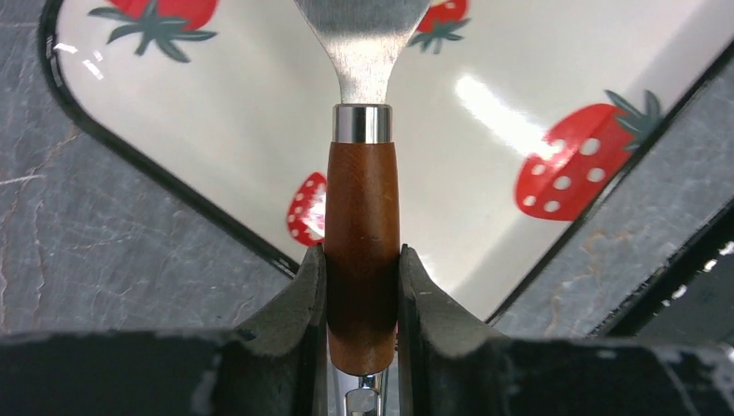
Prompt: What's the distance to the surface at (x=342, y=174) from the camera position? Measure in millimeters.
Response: 119 millimeters

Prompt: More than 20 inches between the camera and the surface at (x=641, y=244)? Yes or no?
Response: no

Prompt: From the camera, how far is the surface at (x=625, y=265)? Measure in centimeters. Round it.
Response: 22 centimeters

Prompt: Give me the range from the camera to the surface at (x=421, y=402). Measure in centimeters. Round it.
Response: 7 centimeters

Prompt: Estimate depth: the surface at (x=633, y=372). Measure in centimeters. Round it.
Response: 3 centimeters

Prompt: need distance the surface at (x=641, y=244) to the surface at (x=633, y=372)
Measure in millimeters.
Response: 222 millimeters

